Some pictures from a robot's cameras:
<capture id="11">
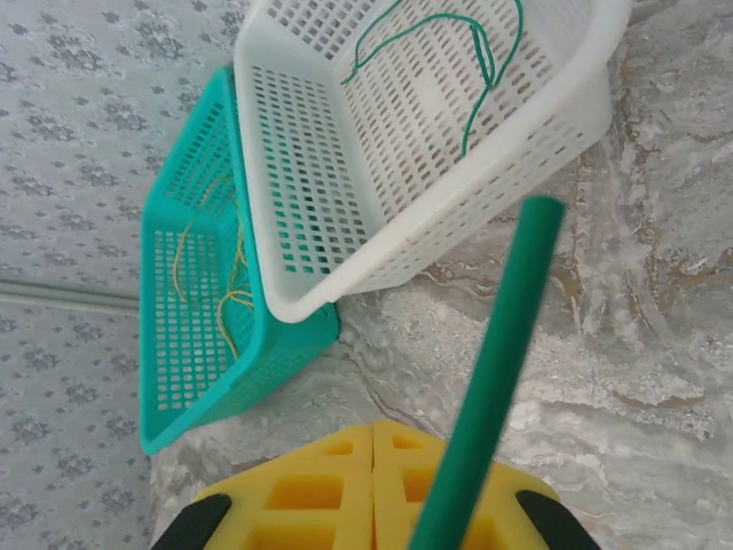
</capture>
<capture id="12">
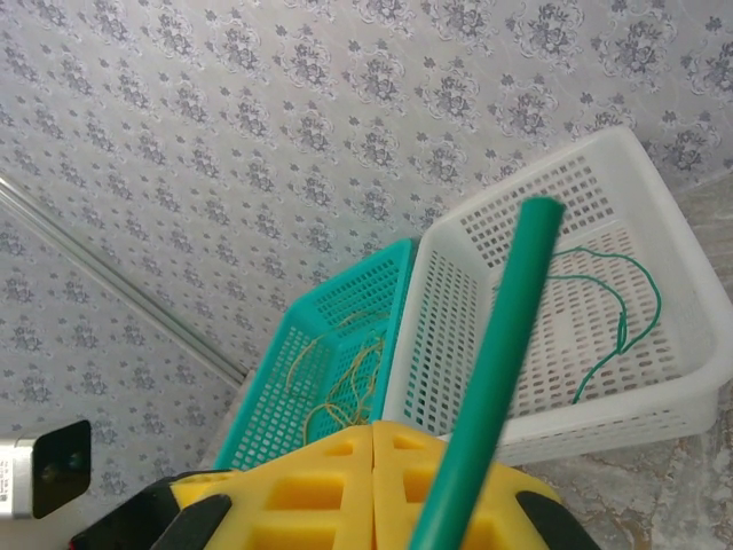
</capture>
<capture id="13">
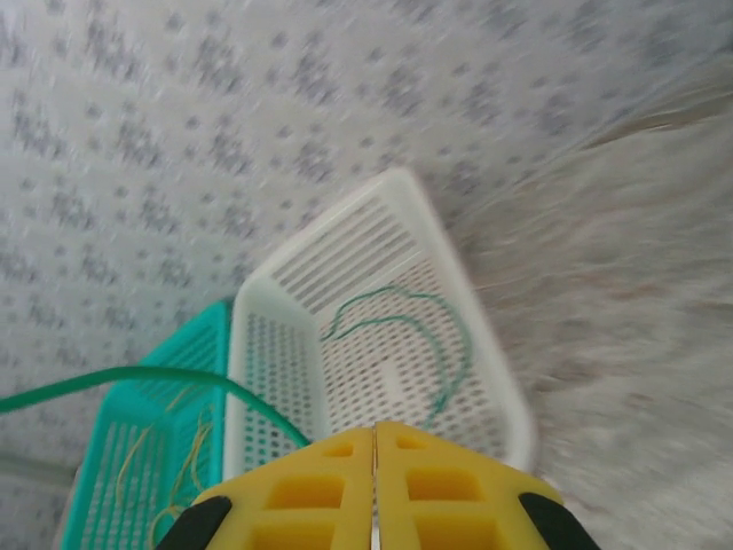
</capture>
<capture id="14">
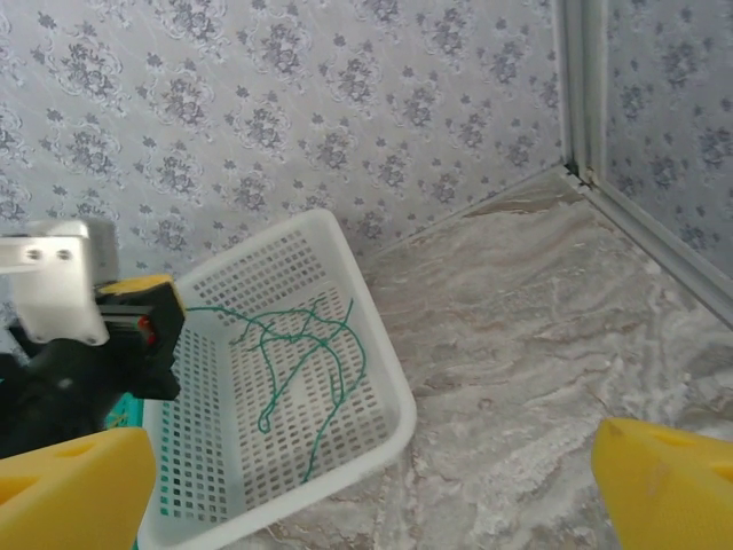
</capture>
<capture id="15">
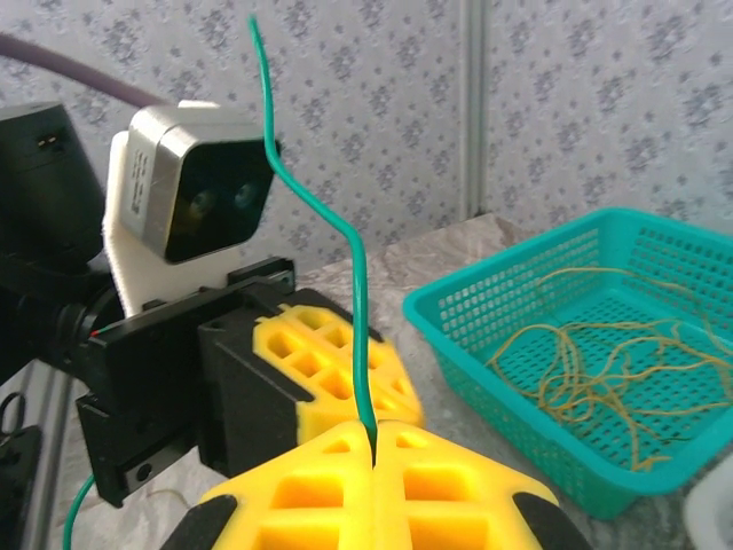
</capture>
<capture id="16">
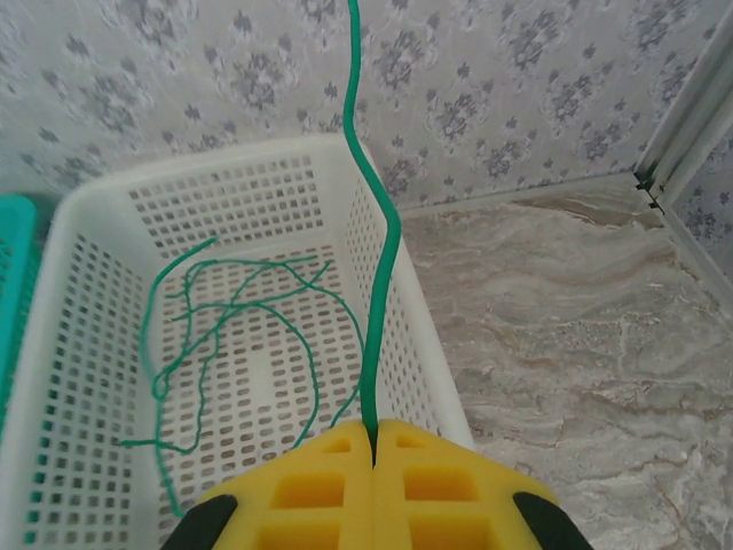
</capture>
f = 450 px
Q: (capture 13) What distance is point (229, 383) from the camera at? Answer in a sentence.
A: Its depth is about 45.8 cm.
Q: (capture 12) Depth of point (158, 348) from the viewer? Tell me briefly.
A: Somewhere near 90.1 cm.
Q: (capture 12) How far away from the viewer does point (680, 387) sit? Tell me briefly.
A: About 24.5 cm from the camera.
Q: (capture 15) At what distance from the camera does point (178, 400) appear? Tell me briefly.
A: Roughly 15.2 cm from the viewpoint.
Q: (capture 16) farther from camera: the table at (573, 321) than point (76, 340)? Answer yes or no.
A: Yes
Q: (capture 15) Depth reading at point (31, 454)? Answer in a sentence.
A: It's roughly 43.6 cm from the lens.
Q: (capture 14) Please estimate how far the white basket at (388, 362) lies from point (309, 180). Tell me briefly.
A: Approximately 27.5 cm.
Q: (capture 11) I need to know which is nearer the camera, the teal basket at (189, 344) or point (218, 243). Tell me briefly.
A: the teal basket at (189, 344)
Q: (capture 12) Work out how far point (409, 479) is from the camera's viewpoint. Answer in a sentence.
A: I'd estimate 7.0 cm.
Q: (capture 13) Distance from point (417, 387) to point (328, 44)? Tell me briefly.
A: Just about 33.0 cm.
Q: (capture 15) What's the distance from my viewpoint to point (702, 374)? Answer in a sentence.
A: It's 44.9 cm away.
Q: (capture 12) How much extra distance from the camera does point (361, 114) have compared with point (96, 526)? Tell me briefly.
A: 30.7 cm farther.
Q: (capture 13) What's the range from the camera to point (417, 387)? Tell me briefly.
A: 43.6 cm.
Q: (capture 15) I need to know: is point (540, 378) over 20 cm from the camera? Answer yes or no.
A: Yes
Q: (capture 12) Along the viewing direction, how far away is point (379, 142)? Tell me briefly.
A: 56.8 cm.
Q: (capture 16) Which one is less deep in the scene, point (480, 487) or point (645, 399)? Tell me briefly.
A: Closer: point (480, 487)
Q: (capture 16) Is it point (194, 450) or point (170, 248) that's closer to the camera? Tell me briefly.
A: Closer: point (194, 450)
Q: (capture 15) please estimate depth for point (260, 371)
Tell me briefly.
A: 13.1 cm.
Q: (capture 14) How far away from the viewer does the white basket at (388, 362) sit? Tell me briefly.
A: Around 39.6 cm.
